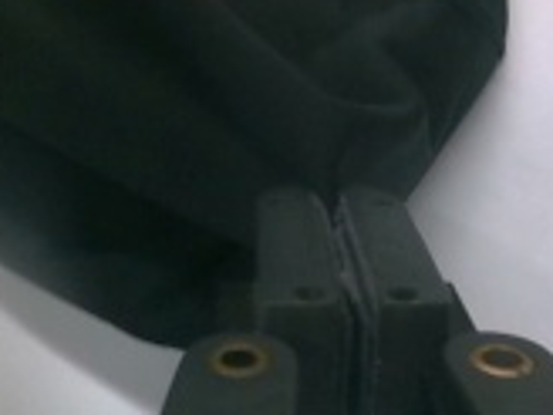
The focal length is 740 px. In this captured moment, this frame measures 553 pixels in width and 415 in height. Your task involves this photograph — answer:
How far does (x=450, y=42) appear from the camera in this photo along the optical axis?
0.173 m

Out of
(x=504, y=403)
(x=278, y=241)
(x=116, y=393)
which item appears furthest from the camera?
(x=116, y=393)

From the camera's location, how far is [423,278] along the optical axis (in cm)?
8.1

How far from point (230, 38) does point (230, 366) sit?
105 mm

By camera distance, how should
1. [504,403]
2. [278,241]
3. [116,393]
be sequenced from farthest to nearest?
[116,393]
[278,241]
[504,403]

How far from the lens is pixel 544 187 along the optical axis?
15.7cm

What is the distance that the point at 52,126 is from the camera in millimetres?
159

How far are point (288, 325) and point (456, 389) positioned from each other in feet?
0.060

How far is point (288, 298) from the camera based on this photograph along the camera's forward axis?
7.8 centimetres

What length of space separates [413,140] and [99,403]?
8.5cm

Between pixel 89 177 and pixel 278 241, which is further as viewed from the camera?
pixel 89 177

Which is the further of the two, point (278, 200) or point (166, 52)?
point (166, 52)

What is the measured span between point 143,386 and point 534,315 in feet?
0.251

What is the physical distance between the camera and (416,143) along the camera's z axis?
0.529 feet

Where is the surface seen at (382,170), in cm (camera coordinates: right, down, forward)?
(2.3, -0.8, 15.7)

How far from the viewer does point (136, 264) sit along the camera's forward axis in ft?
0.490

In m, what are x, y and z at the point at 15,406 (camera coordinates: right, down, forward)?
(-0.051, 0.039, 0.143)

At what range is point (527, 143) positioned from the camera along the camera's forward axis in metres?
0.164

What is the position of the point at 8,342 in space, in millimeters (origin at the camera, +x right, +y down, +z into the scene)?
(-56, 28, 151)

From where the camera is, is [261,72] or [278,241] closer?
[278,241]

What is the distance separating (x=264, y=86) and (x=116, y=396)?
0.072 meters

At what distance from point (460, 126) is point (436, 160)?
0.011 m

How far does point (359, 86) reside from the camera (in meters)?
0.166
